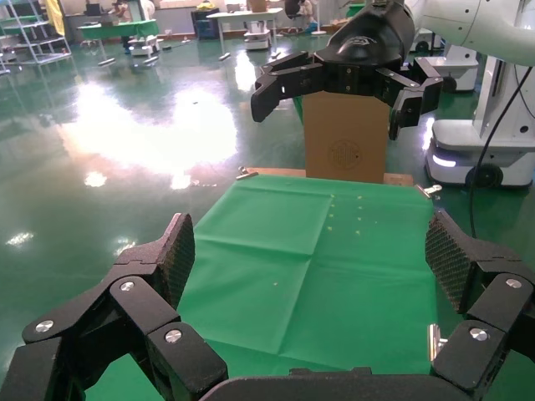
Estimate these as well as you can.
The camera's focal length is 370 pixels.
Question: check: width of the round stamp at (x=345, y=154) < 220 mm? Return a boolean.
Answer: true

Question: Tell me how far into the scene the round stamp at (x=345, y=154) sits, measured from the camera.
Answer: Depth: 1651 mm.

